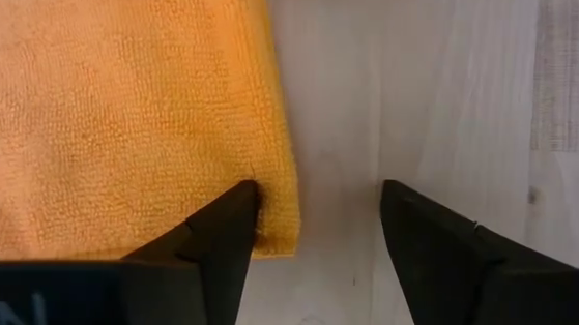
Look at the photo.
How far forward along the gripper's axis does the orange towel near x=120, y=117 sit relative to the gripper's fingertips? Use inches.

~0.3 inches.

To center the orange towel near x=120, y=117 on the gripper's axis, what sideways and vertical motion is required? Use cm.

6.4 centimeters to the left; 2.6 centimeters up.

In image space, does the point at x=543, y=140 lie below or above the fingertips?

Above.

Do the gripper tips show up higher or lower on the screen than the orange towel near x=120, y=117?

Lower.

